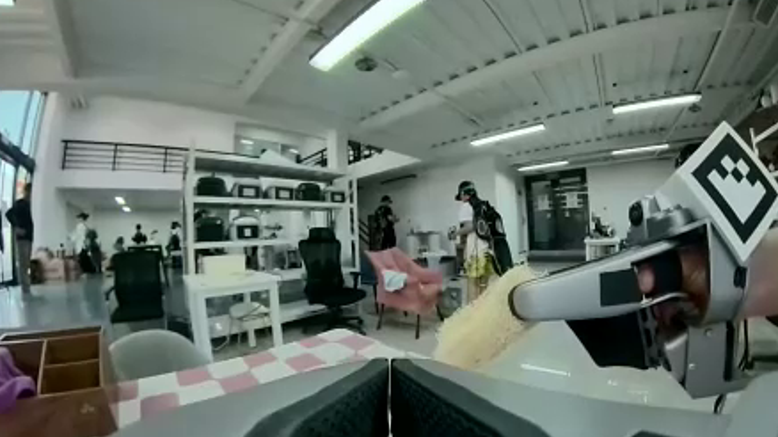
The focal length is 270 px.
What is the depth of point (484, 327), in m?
0.168
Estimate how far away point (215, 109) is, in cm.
276.2
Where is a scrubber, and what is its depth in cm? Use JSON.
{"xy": [485, 329], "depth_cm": 16.7}
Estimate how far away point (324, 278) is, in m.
2.765
